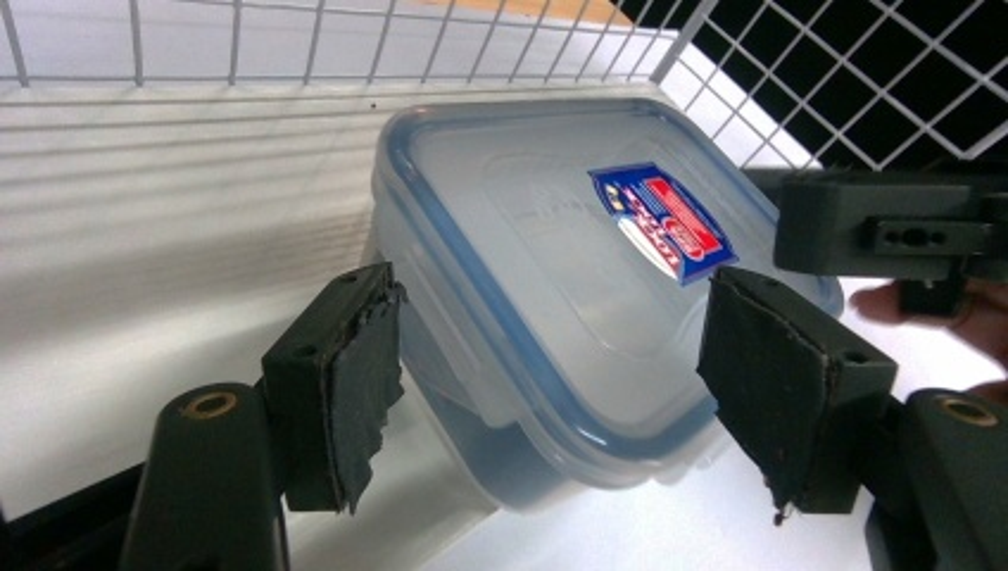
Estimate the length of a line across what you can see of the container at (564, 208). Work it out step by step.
True span ~ 9.1 cm
Edges: (428, 108), (700, 433)
Apparent span = sqrt((700 - 428)**2 + (433 - 108)**2) = 424 px
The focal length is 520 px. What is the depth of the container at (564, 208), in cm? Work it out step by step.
Distance from the camera = focal length * true span / apparent span = 520 * 9.1 / 424 = 11.2 cm
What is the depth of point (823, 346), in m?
0.066
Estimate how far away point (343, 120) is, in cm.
18.4
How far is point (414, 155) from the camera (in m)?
0.109
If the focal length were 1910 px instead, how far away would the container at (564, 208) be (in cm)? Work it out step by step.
Distance from the camera = focal length * true span / apparent span = 1910 * 9.1 / 424 = 41.0 cm
